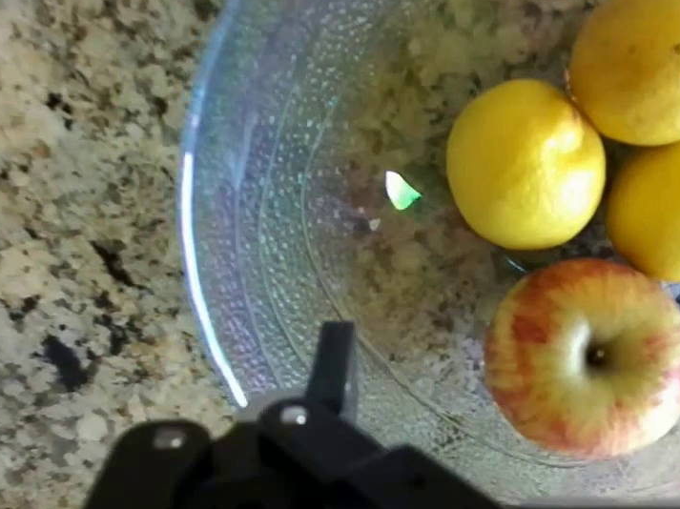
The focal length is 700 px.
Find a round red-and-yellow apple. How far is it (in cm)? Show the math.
Pixel: (589, 355)
Opposite edges: (589, 258), (589, 458)
Span in pixels = 458 - 258 = 200 px
True span ≈ 7.7 cm
Distance from the camera = focal length · true span / span in pixels = 700 · 7.7 / 200 = 26.9 cm
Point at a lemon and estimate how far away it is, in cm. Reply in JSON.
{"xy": [662, 51], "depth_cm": 22.9}
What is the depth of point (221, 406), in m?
0.372
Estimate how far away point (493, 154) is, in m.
0.257
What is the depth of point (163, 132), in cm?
31.3
